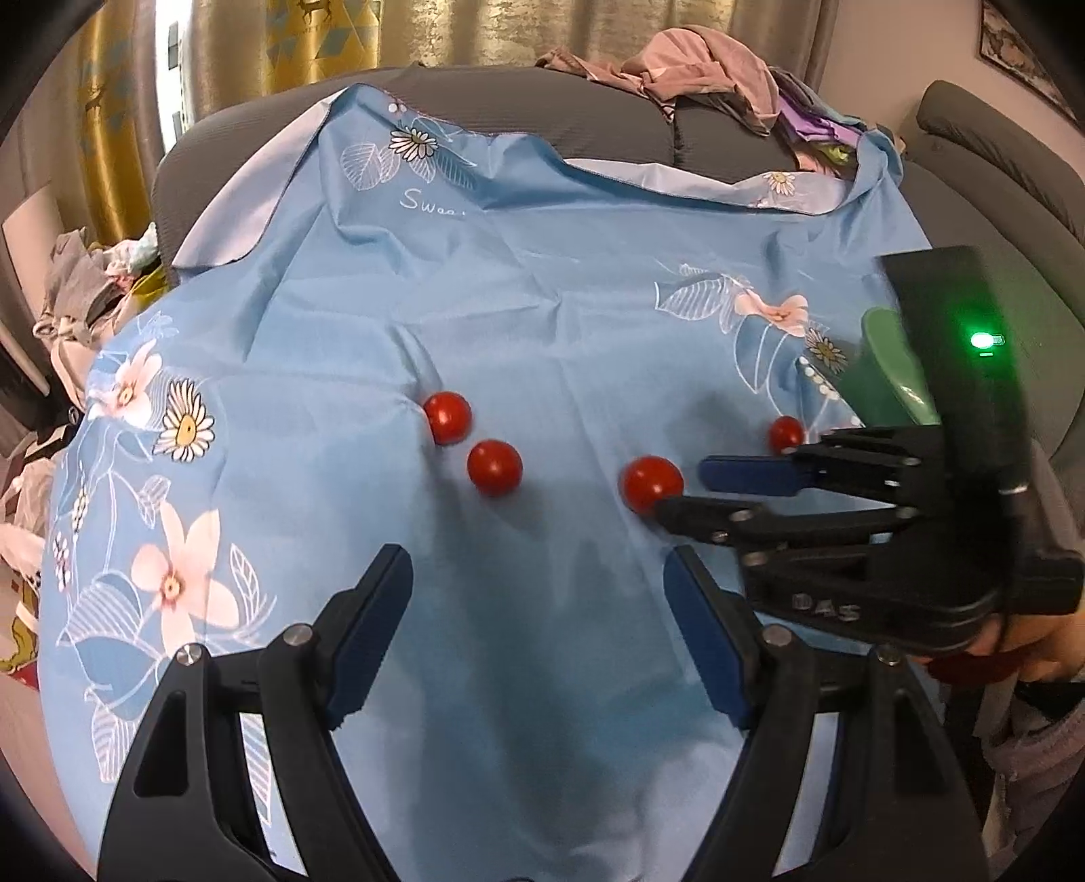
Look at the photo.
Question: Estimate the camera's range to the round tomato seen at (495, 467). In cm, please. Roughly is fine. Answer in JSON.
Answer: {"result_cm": 20}

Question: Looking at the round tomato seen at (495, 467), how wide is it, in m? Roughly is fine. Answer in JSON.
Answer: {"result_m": 0.03}

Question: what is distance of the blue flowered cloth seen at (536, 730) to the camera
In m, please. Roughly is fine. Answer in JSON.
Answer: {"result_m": 0.14}

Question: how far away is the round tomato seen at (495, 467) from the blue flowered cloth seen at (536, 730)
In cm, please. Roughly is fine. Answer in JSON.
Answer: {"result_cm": 12}

